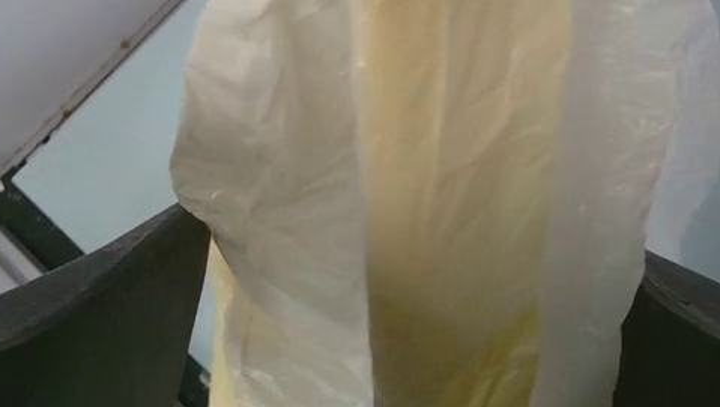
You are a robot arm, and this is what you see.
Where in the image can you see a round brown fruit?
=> not in view
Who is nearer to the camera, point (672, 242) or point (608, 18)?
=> point (608, 18)
